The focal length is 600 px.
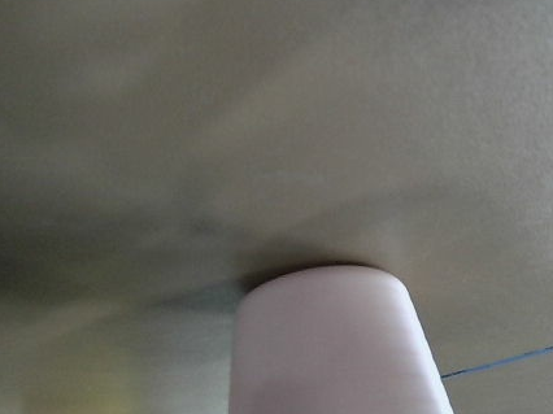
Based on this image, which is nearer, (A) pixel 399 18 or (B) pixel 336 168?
(A) pixel 399 18

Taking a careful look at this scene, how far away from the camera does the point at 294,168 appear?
0.436ft

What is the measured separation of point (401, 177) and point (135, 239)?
2.72 inches

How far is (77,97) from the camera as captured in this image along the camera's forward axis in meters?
0.104

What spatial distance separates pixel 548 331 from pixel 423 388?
0.178 m

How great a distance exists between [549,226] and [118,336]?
153 millimetres

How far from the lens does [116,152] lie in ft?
0.396

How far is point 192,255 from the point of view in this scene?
0.169m

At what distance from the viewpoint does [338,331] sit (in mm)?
162

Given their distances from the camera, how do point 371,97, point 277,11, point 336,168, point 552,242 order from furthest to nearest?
point 552,242 → point 336,168 → point 371,97 → point 277,11

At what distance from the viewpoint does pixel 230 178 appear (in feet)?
0.440

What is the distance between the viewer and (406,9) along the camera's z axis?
0.093 m

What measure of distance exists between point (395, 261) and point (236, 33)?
11.5 centimetres

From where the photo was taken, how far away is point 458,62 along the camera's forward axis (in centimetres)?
10.6

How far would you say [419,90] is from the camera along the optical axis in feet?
0.368

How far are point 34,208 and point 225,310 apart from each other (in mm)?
93

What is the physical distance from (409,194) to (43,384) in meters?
0.201

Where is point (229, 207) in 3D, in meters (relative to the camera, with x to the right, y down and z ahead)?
(-0.011, 0.000, 0.146)

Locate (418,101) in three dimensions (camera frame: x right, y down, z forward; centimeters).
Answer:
(2.8, -2.1, 11.6)

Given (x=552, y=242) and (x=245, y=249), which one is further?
(x=552, y=242)

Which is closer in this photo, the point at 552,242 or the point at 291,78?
the point at 291,78

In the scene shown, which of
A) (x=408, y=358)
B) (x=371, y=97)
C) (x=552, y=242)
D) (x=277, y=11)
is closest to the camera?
(x=277, y=11)

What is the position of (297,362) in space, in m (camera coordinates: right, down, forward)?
(0.006, 0.040, 0.157)
